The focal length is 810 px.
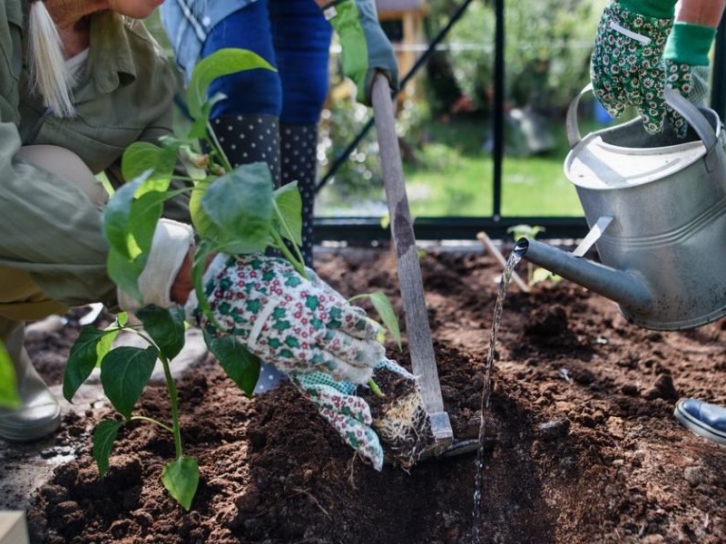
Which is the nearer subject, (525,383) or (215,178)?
(215,178)

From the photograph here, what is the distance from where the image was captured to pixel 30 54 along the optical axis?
1454mm

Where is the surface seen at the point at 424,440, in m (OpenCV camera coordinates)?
(0.11, 0.30, 1.44)

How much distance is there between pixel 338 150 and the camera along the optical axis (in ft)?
15.9

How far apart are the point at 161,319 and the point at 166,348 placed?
51 millimetres

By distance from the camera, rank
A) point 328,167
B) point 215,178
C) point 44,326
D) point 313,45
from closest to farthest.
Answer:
point 215,178
point 313,45
point 44,326
point 328,167

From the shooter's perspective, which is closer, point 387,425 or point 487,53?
point 387,425

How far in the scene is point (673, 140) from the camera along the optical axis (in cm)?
170

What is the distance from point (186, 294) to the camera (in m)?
1.26

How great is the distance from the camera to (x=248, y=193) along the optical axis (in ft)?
3.50

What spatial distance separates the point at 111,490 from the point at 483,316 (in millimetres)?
1195

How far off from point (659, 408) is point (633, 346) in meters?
0.43

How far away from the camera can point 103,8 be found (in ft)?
4.97

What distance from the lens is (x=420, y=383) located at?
1576 mm

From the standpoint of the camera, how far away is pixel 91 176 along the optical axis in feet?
5.00

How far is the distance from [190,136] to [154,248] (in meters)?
0.17

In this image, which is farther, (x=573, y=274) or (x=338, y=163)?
(x=338, y=163)

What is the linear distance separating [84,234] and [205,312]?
208 millimetres

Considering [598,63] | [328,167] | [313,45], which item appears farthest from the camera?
[328,167]

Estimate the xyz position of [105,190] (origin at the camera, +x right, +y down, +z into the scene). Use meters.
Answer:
(-0.49, -0.16, 1.60)

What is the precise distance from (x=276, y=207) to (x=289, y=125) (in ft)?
2.94

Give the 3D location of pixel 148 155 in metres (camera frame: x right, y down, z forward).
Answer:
(-0.32, -0.18, 1.25)

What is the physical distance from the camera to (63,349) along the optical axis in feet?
8.10
